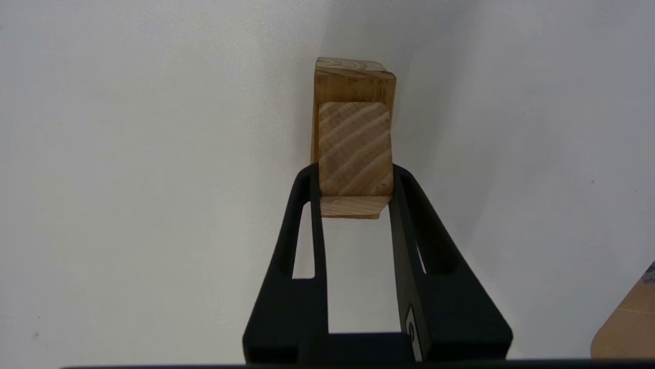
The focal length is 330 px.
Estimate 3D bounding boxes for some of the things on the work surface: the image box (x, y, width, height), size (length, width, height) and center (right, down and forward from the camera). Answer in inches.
brown cardboard object: [311, 57, 85, 162], [2.1, 1.1, 2.6], [0.4, -0.9, 5.4] in

